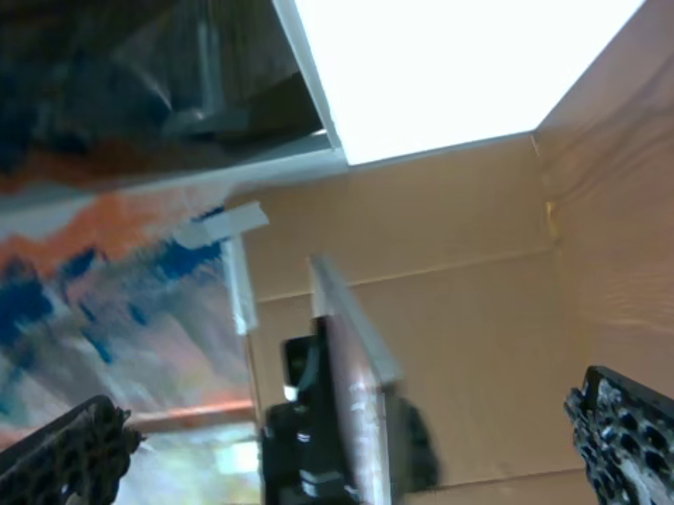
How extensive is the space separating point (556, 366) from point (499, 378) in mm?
100

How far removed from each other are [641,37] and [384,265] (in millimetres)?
522

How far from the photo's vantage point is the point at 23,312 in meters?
0.964

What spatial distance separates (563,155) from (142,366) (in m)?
0.877

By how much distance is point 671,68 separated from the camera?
1.473 ft

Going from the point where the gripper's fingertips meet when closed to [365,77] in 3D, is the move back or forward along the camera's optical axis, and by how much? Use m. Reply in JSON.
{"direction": "forward", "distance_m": 0.487}

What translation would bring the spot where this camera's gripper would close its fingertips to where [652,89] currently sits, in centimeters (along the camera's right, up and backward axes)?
(33.9, 21.0, -39.1)

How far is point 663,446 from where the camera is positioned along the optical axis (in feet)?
0.230

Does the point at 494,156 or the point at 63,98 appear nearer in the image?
the point at 494,156

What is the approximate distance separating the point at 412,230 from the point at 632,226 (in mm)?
378

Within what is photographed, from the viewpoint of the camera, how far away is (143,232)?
94.2cm

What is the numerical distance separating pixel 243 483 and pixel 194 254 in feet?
1.511

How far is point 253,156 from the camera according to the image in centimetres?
91.3

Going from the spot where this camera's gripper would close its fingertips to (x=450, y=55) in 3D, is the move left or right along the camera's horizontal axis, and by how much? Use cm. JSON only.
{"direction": "right", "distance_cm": 13.7}

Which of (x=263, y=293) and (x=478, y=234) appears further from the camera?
(x=263, y=293)

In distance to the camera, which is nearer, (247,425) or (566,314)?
(566,314)

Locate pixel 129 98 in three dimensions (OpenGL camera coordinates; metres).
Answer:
(-0.438, 0.325, -0.953)

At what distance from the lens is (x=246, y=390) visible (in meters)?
0.893

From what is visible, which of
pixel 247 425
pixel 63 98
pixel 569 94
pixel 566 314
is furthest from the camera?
pixel 63 98

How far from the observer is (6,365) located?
96.4cm

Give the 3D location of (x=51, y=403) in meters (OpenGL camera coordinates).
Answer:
(-0.600, -0.317, -0.944)

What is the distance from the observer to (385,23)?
1.531ft

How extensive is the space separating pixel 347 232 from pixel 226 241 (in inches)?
9.73

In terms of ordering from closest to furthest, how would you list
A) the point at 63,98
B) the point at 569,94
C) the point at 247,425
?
the point at 569,94, the point at 247,425, the point at 63,98

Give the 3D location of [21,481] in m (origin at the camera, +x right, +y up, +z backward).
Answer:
(-0.046, -0.034, -0.066)

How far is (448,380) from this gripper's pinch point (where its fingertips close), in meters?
0.791

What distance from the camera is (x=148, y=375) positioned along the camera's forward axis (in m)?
0.920
